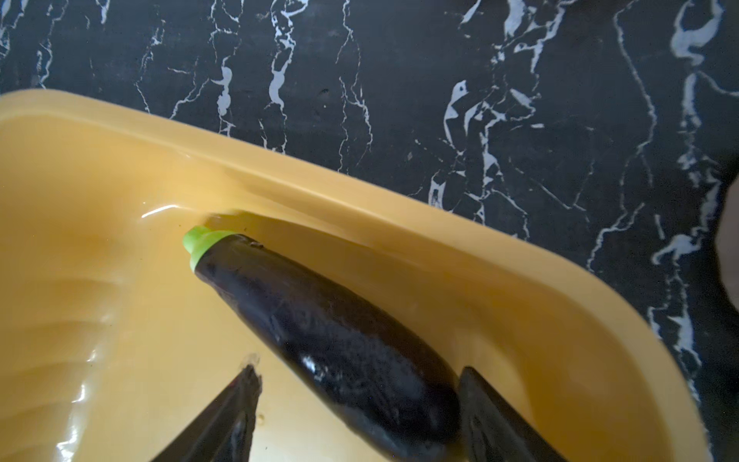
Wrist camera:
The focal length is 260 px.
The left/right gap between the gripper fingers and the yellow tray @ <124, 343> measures 13.2 centimeters left.
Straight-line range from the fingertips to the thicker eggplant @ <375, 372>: 1.7 centimeters.
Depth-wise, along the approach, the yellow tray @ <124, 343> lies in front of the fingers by 4.0 centimeters.
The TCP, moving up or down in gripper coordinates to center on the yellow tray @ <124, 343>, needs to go 2.8 centimeters down.
